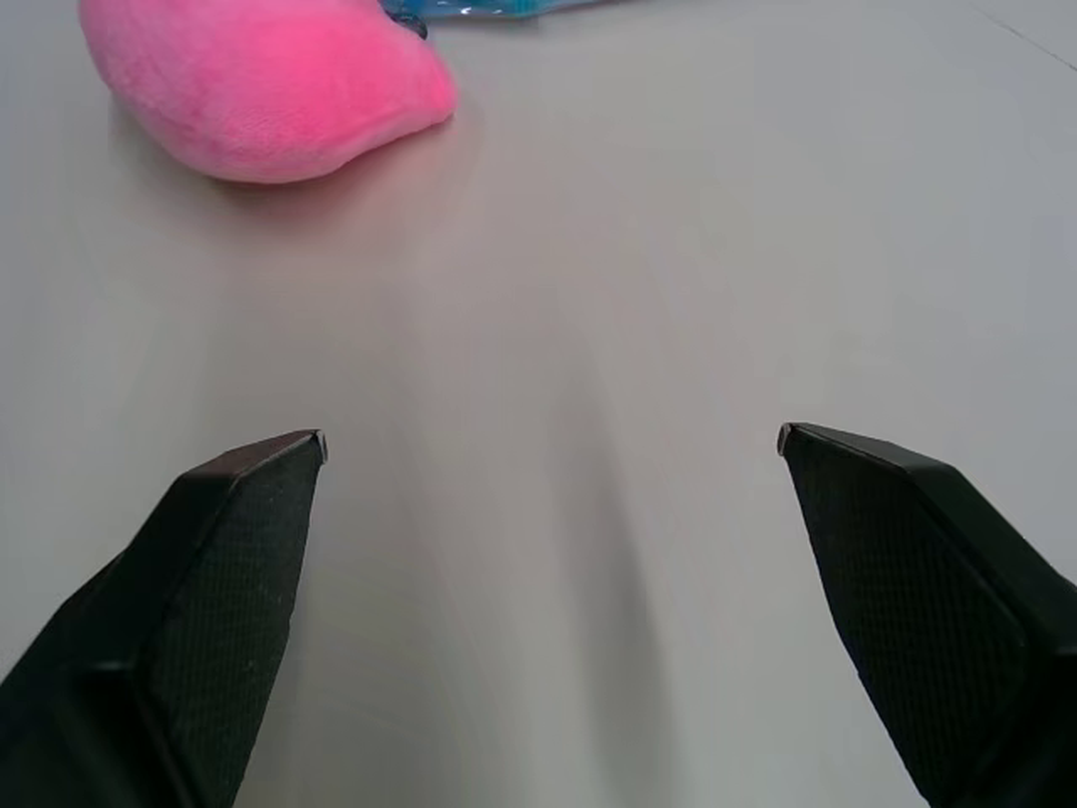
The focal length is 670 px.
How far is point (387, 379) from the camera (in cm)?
18.0
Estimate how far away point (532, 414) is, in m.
0.178
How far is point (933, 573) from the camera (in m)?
0.066
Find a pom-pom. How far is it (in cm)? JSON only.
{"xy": [253, 86], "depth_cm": 16.2}
